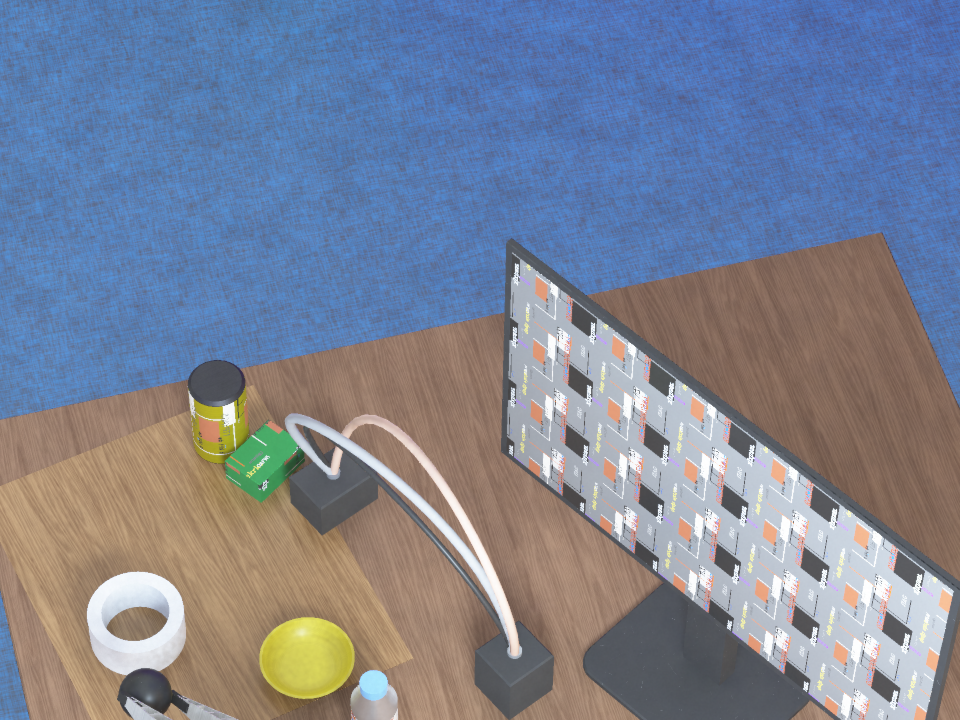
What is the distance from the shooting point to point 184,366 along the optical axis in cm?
510.3

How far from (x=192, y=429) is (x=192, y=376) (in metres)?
0.083

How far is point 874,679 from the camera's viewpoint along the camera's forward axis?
352.1cm

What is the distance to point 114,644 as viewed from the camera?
3.793 meters

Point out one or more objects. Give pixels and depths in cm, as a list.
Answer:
- ball (148, 689): 360.9 cm
- bottle (374, 698): 368.4 cm

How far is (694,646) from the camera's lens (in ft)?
12.470

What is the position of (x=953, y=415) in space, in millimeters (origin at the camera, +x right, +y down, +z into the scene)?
(559, 66, 4051)

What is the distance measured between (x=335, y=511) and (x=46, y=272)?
141.0cm

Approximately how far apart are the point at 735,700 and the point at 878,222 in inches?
63.97

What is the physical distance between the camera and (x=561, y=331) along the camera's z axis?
356.8cm

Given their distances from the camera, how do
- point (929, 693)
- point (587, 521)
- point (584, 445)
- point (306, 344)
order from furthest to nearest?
point (306, 344) > point (587, 521) > point (584, 445) > point (929, 693)

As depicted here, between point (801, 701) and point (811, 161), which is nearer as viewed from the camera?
point (801, 701)

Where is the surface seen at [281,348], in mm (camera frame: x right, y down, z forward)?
(-297, -17, 5124)

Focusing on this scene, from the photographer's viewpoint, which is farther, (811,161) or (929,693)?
(811,161)

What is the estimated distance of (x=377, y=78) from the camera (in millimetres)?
5446

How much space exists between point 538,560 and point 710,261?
1.392m

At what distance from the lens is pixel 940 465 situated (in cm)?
400.8

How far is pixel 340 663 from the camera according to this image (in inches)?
150.71
